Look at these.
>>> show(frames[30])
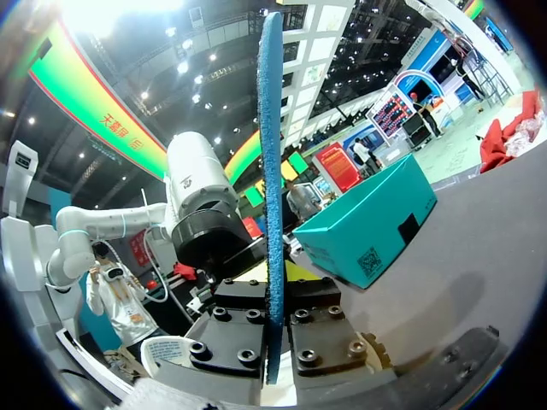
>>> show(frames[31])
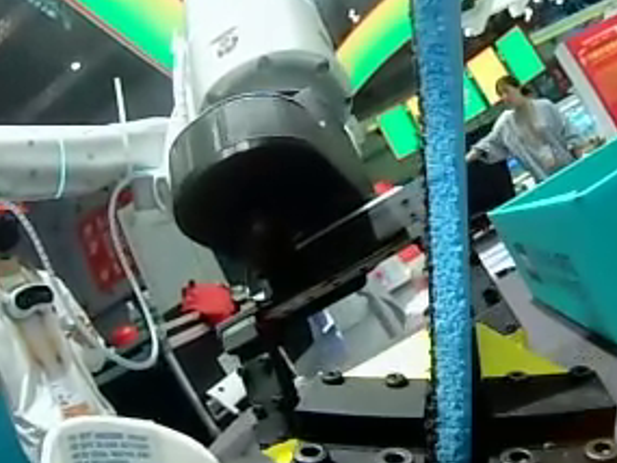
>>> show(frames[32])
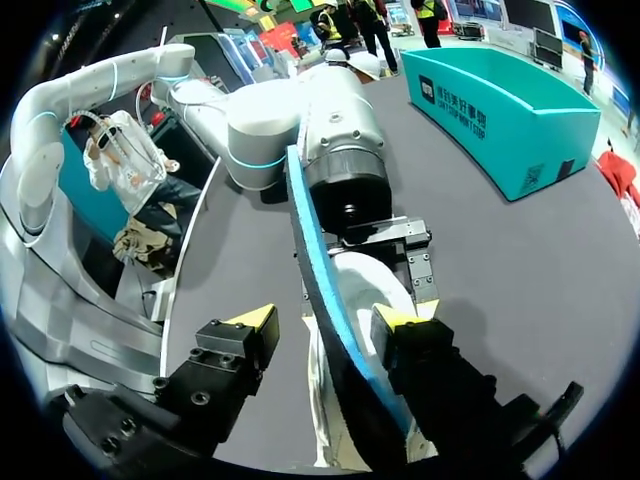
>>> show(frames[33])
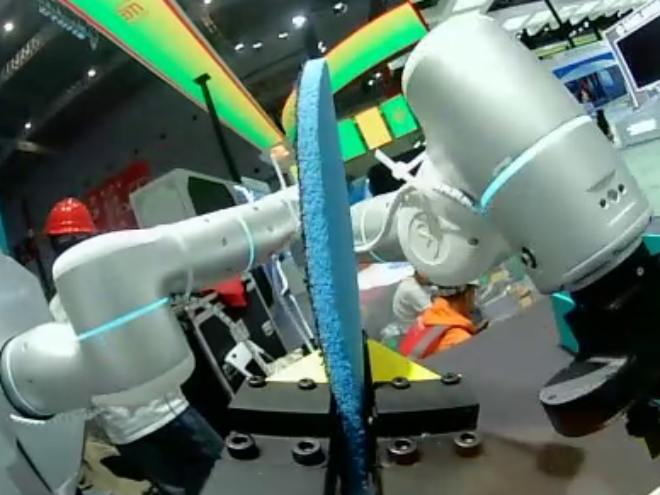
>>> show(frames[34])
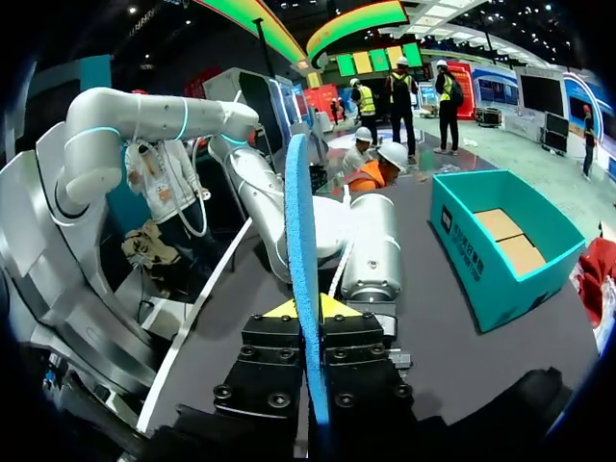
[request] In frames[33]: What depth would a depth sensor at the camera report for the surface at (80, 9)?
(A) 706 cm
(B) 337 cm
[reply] B
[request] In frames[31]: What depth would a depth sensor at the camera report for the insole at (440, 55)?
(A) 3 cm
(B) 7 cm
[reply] B
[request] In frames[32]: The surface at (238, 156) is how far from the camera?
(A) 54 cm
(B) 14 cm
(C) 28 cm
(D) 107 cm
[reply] C
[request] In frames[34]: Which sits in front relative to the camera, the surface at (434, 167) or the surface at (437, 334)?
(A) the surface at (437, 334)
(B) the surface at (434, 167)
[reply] A
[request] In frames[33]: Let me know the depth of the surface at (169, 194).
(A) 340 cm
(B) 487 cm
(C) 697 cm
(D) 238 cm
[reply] B
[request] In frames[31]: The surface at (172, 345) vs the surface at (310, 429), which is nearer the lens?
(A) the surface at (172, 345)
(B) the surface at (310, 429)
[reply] B
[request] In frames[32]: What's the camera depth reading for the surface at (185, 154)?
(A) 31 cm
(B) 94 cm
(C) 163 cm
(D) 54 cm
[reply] C
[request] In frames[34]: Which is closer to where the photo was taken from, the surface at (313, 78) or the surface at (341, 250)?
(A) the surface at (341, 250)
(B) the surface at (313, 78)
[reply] A
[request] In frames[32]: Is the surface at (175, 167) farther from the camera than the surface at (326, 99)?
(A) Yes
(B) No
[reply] A
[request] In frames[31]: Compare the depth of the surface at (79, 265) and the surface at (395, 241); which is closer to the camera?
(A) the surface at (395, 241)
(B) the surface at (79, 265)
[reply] A
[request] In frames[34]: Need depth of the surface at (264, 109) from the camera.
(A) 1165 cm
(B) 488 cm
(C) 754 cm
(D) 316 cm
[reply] B
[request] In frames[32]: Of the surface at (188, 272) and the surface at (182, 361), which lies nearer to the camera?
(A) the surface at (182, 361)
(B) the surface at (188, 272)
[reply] A
